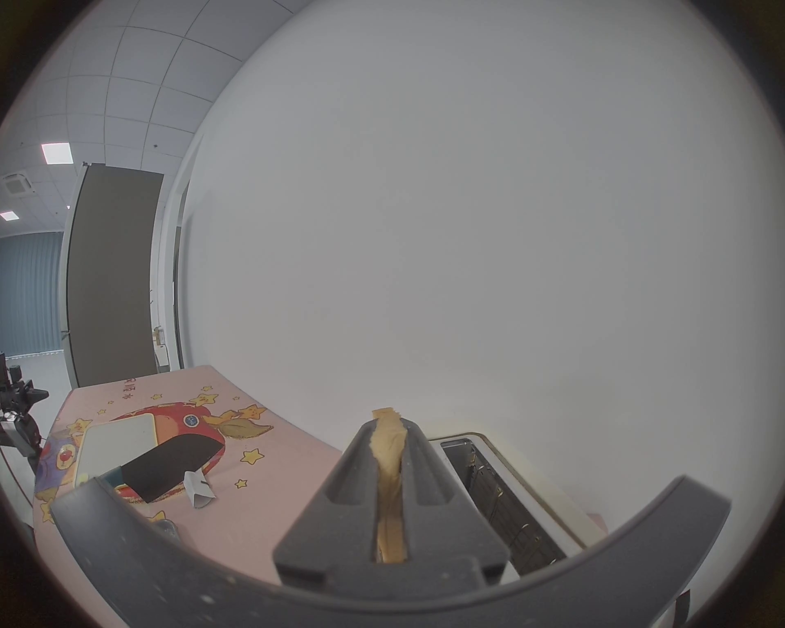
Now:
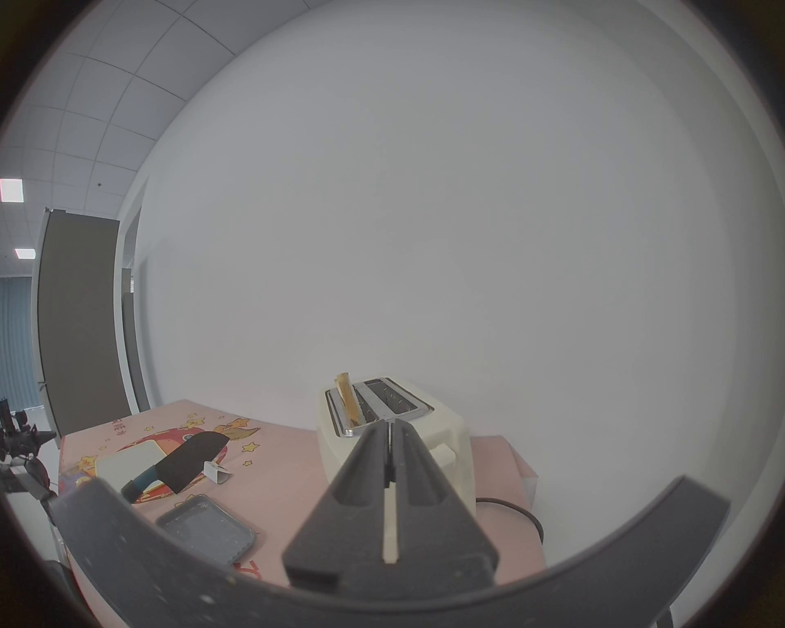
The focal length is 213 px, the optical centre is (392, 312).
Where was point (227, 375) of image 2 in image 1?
[247, 352]
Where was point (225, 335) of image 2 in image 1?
[249, 303]
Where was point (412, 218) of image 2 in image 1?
[550, 151]
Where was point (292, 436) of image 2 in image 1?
[308, 453]
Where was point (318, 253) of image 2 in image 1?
[381, 195]
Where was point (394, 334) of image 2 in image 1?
[500, 348]
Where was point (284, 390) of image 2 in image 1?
[308, 390]
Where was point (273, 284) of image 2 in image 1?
[310, 240]
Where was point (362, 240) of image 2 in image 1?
[460, 176]
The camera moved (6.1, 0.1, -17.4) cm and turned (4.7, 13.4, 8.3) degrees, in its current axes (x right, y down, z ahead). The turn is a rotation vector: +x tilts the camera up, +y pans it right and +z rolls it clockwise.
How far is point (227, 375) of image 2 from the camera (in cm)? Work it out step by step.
Same point in image 1: (247, 352)
Lens distortion: too large to triangulate
Depth by eye ≈ 54.4 cm
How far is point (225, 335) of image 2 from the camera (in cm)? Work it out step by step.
Same point in image 1: (249, 303)
Lens distortion: too large to triangulate
Depth by eye ≈ 53.5 cm
